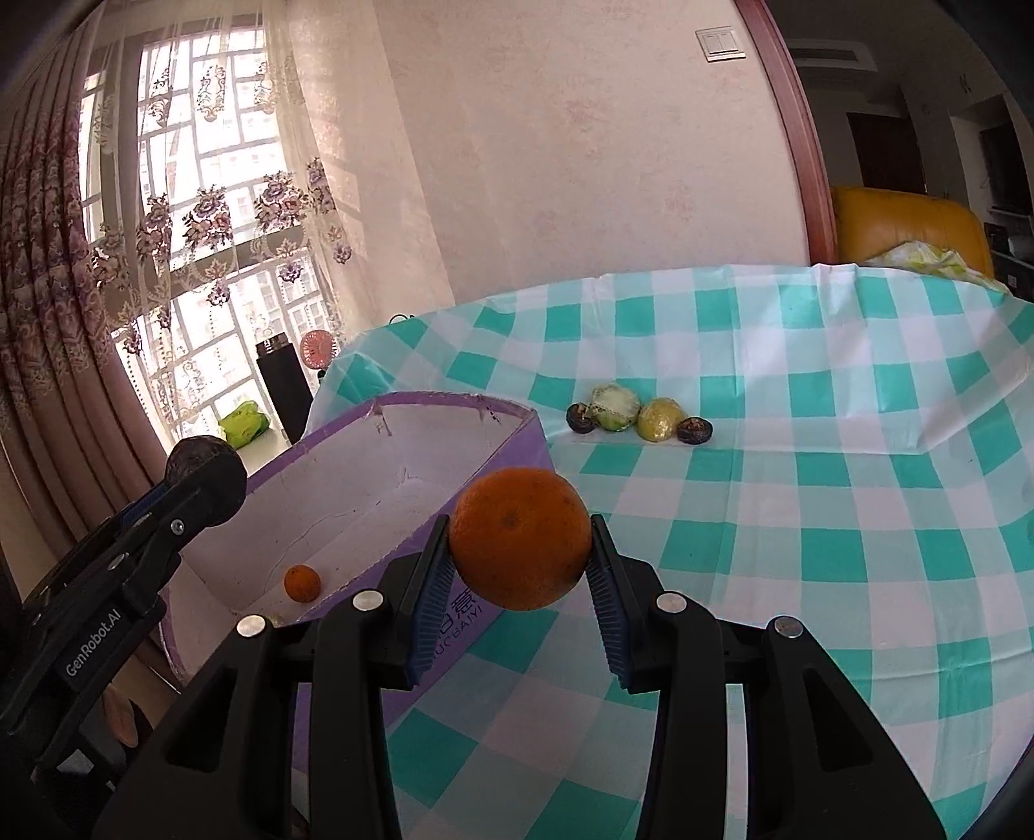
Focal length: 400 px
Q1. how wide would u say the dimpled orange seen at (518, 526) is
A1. 3.8 cm

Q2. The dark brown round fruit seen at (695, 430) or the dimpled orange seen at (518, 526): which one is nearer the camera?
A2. the dimpled orange

